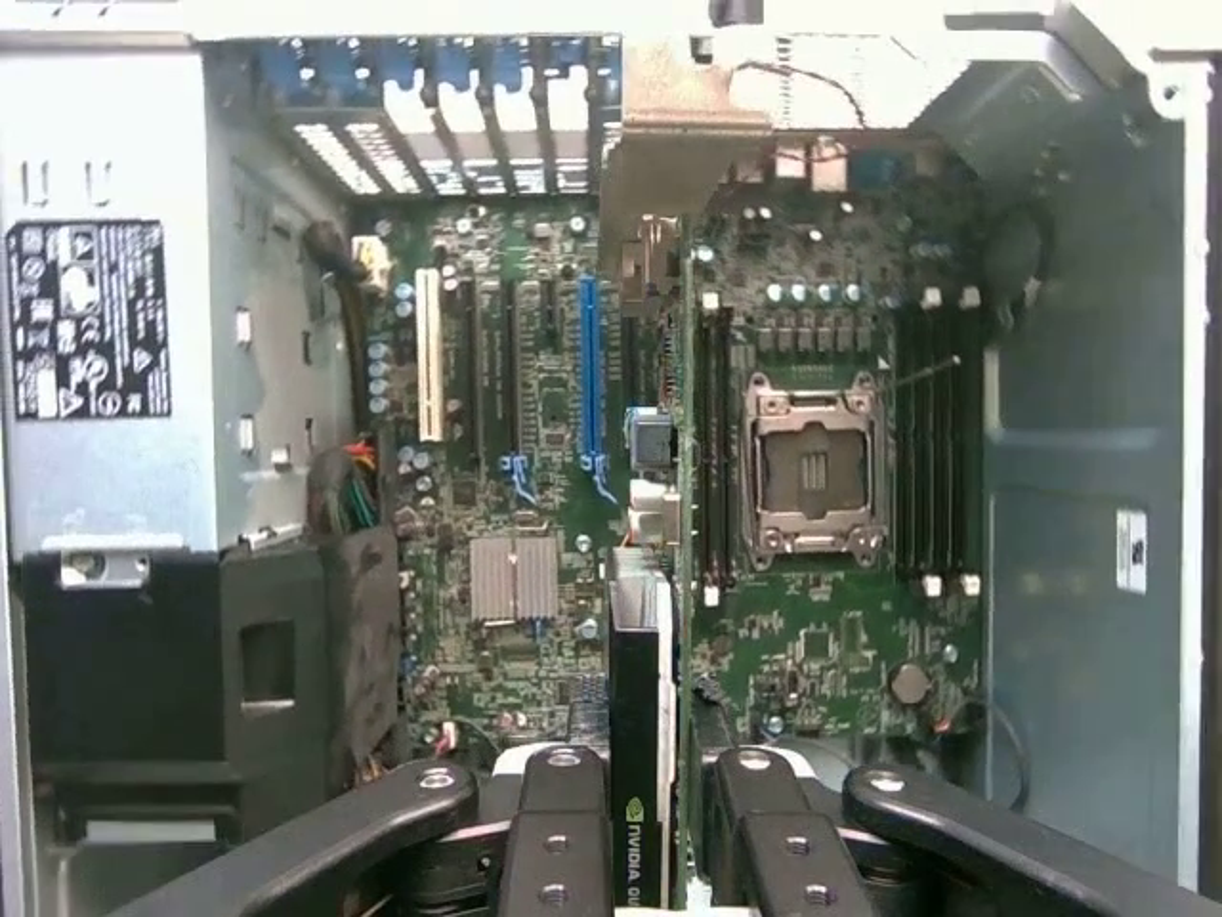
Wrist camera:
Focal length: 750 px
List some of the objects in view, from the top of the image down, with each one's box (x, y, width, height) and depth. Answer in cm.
1. green computer motherboard: [369, 153, 612, 592]; 38.9 cm
2. white expansion slot: [414, 269, 31, 172]; 37.7 cm
3. blue expansion slot: [579, 275, 40, 229]; 38.2 cm
4. black memory slot: [458, 279, 27, 187]; 38.5 cm
5. black memory slot: [500, 279, 21, 174]; 38.5 cm
6. black memory slot: [540, 279, 21, 71]; 38.4 cm
7. black memory slot: [716, 308, 19, 282]; 39.1 cm
8. black memory slot: [894, 309, 24, 264]; 39.5 cm
9. black memory slot: [953, 309, 30, 262]; 39.7 cm
10. black memory slot: [926, 309, 19, 264]; 39.4 cm
11. black memory slot: [918, 311, 21, 260]; 39.6 cm
12. black memory slot: [941, 311, 19, 262]; 39.5 cm
13. black memory slot: [901, 311, 27, 262]; 39.3 cm
14. black memory slot: [695, 317, 23, 268]; 39.2 cm
15. black memory slot: [621, 317, 21, 90]; 38.6 cm

